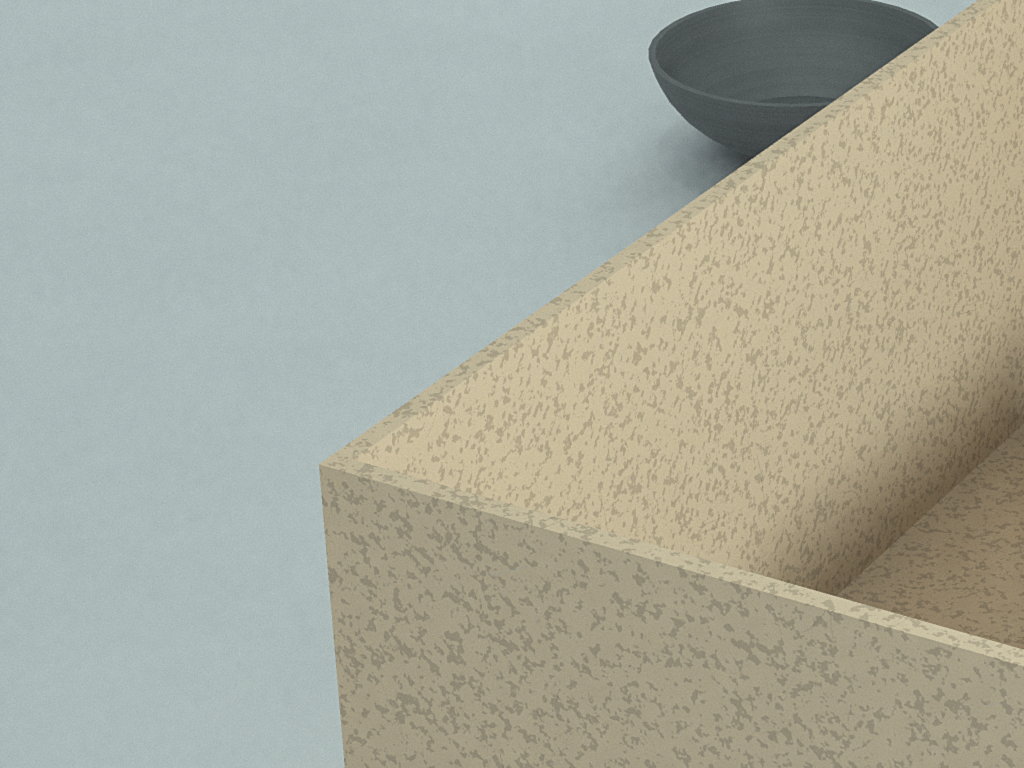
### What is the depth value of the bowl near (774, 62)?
149 centimetres.

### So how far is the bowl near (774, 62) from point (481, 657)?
68 centimetres.

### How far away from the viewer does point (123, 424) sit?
125 centimetres.

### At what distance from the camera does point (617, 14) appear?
159 centimetres.

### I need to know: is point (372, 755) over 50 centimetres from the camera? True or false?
True.

